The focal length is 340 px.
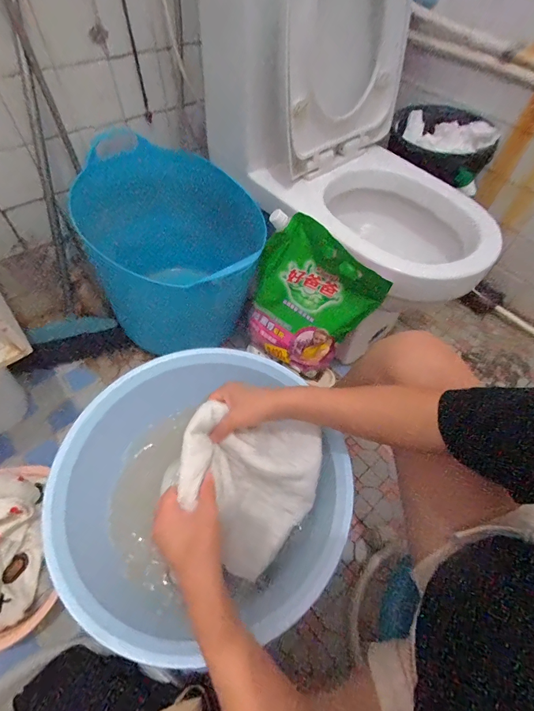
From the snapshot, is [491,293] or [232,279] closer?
[232,279]

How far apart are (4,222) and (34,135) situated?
0.220 m

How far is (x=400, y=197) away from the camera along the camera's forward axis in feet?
2.534

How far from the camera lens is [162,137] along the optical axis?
0.844 meters

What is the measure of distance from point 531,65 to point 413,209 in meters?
0.434

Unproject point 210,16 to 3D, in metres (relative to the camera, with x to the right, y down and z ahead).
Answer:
(-0.108, -0.652, 0.648)

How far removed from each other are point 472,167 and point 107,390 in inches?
41.53

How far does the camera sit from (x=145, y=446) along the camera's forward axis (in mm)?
584

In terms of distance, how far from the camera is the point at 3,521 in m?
0.517

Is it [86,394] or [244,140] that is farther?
[86,394]

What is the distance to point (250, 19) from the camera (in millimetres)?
576

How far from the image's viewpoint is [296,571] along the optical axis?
409 millimetres

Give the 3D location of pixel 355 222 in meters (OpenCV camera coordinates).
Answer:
(0.224, -0.338, 0.853)

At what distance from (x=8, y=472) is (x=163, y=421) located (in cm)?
30.2

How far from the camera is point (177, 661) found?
13.44 inches

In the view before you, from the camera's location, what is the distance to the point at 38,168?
2.295 ft

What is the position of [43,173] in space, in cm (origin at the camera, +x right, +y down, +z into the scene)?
(-46.1, -37.7, 69.5)

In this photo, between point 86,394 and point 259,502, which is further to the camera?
point 86,394

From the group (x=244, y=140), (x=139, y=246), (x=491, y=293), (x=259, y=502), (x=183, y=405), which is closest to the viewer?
(x=259, y=502)

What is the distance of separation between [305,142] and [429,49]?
0.588 m

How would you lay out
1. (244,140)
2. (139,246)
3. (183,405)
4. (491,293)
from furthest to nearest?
1. (491,293)
2. (139,246)
3. (244,140)
4. (183,405)

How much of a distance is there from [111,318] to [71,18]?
59.3 centimetres

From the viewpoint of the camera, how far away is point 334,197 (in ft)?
2.717
